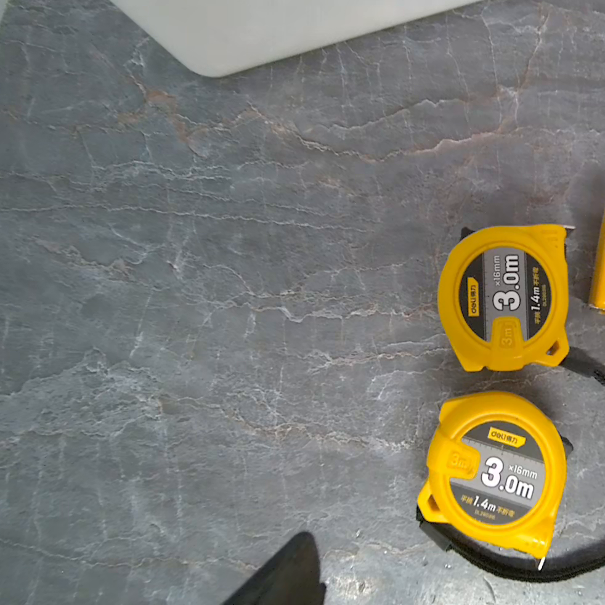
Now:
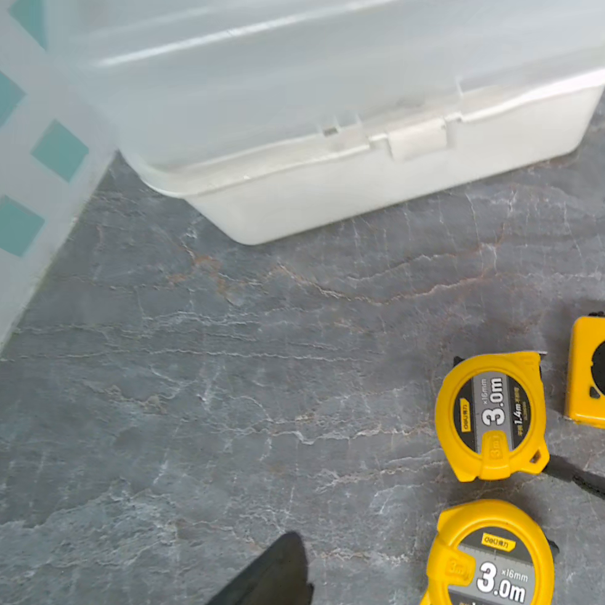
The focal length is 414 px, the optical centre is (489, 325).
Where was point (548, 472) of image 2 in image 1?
[566, 365]
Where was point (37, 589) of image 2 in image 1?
[25, 455]
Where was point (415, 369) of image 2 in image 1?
[417, 243]
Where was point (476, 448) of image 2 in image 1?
[485, 335]
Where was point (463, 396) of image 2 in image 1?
[471, 275]
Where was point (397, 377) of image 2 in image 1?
[396, 250]
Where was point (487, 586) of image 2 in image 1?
[492, 481]
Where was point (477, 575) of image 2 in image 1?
[481, 469]
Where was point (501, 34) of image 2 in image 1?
out of view
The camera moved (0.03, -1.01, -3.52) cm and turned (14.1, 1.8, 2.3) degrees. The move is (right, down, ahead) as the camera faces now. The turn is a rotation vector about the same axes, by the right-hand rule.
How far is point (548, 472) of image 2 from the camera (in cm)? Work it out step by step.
In image 1: (566, 365)
Lens distortion: small, but non-square pixels can throw off triangulation
Depth by eye ≈ 22.8 cm
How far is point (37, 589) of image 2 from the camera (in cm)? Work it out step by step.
In image 1: (25, 455)
Lens distortion: small, but non-square pixels can throw off triangulation
Depth by eye ≈ 20.2 cm
